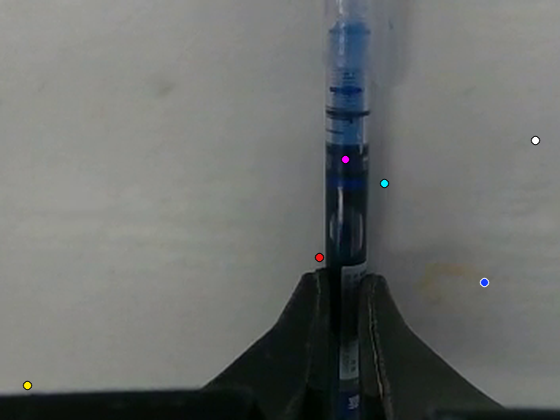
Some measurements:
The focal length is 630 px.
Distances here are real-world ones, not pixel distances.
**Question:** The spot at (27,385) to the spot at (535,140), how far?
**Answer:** ~153 mm

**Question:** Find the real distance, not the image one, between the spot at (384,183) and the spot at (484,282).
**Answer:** ~36 mm

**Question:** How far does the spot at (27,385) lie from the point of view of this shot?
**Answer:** ~186 mm

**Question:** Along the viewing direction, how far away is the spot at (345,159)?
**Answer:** ~140 mm

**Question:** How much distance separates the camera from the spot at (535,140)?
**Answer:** ~138 mm

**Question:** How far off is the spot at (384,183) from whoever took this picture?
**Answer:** ~148 mm

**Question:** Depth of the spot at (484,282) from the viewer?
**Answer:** ~151 mm

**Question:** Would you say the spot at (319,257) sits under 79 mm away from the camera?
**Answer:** no

